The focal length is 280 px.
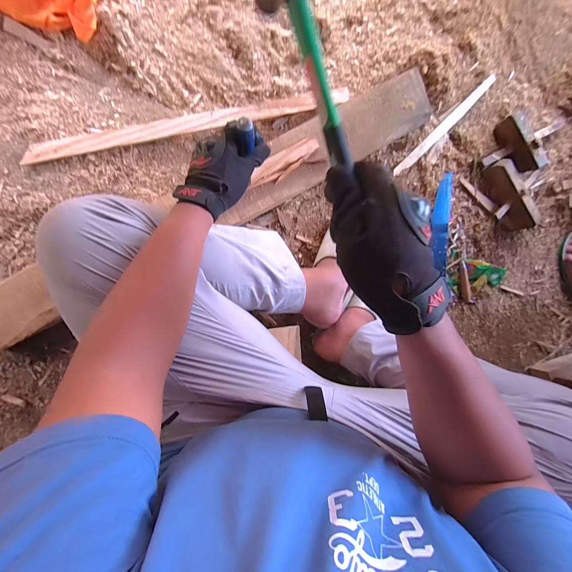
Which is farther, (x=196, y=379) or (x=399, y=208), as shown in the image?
(x=196, y=379)

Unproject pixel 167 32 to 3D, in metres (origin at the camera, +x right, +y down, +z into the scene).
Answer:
(-0.262, -0.562, 0.630)

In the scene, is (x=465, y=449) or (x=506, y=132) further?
(x=506, y=132)

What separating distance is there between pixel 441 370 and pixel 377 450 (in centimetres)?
13.3

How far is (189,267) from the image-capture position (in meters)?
0.371

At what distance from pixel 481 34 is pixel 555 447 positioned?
0.904 metres

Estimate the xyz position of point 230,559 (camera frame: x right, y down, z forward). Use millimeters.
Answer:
(-35, 170, 177)

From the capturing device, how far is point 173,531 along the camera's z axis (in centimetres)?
18.6

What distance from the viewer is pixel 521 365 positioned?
0.788m

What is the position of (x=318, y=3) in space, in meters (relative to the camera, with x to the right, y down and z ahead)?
(0.075, -0.662, 0.667)

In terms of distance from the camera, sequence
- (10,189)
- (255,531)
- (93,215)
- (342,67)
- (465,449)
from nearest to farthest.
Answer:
(255,531), (465,449), (93,215), (10,189), (342,67)

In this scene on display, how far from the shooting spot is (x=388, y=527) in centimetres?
24.2

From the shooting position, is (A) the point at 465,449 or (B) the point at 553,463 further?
(B) the point at 553,463

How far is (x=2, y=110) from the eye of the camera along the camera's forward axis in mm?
580

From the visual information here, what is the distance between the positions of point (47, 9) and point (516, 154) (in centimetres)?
109.2

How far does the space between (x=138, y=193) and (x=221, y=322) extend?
1.369 feet

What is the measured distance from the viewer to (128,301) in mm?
310

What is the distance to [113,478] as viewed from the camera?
200 millimetres

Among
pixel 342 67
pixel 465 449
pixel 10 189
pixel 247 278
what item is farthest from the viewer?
pixel 342 67

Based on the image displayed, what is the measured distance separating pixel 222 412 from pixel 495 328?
2.517ft

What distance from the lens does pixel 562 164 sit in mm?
772

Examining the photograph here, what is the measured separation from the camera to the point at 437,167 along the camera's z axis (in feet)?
2.330

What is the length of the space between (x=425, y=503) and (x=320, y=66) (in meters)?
0.409
